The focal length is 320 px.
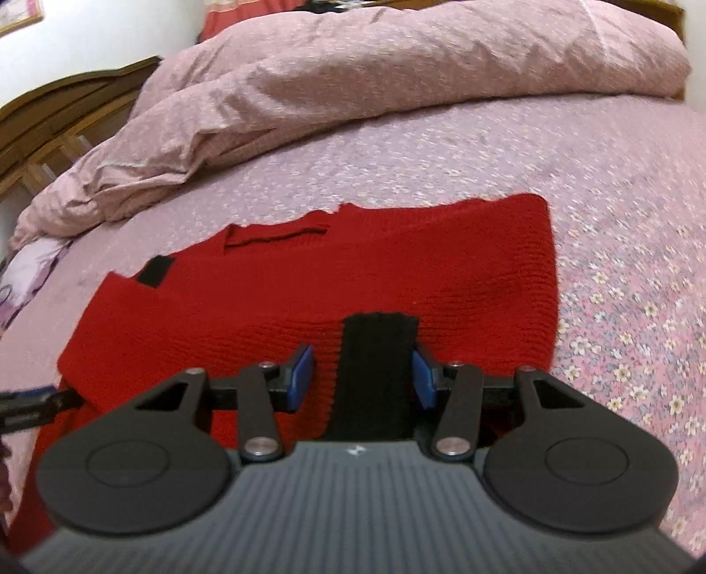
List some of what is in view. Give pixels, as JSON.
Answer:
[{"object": "black cuff", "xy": [377, 371]}]

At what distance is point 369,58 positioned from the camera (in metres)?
0.425

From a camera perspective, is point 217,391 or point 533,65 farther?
point 533,65

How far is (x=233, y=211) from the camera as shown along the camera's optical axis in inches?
16.31

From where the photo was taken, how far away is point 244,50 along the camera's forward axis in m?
0.764

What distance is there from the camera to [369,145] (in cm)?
43.3

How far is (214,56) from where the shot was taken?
818 mm

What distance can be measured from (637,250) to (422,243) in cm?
16.8

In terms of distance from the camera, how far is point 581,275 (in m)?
0.182

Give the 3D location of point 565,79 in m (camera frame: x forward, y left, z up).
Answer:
(0.395, -0.347, 0.319)

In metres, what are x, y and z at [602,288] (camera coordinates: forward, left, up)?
(0.168, -0.158, -0.011)

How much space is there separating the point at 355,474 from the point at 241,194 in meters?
0.455

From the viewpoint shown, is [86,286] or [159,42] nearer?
[86,286]

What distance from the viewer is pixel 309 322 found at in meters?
0.154

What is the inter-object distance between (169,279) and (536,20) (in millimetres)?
695

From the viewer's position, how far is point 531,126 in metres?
0.359

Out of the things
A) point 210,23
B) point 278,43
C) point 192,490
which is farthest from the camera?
point 210,23

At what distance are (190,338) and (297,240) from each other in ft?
0.482
